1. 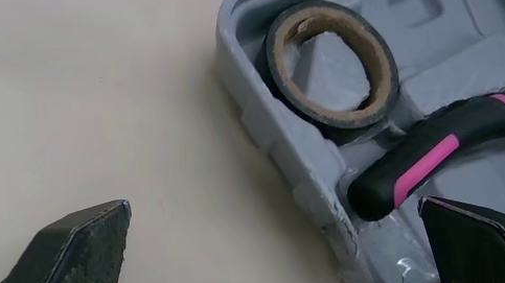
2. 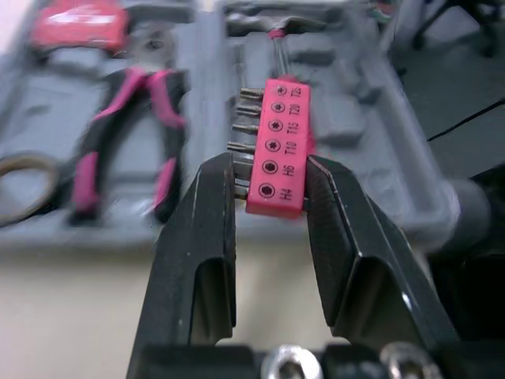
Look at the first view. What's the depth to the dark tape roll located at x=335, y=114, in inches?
Approximately 4.5 inches

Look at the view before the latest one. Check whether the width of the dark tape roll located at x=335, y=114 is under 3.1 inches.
Yes

